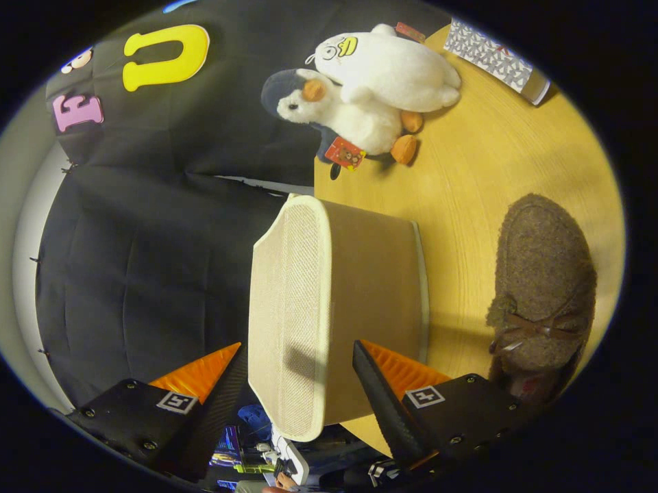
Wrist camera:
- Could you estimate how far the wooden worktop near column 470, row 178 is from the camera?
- Approximately 21.2 cm
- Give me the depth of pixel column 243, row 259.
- Approximately 87.9 cm
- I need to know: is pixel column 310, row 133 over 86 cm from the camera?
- No
